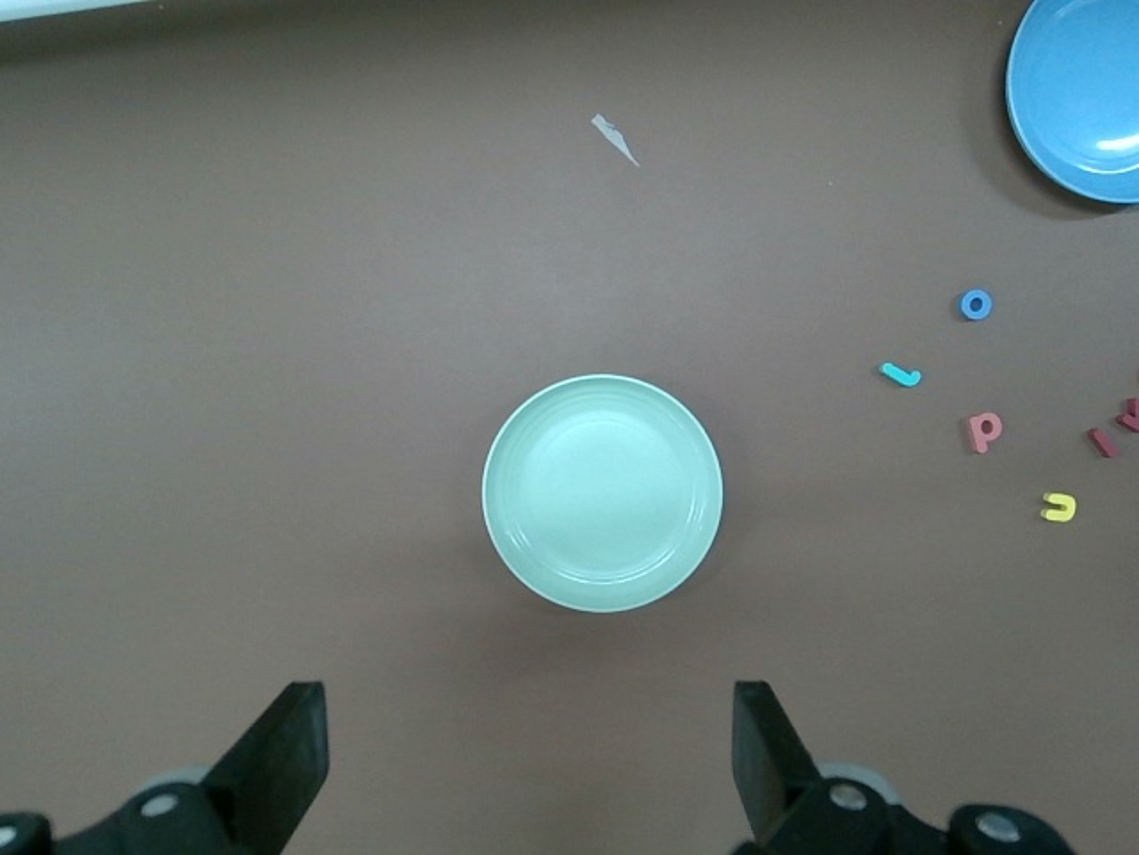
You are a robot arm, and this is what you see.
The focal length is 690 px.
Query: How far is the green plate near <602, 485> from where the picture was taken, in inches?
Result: 23.2 inches.
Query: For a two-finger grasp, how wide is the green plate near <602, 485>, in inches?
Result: I'd estimate 7.7 inches.
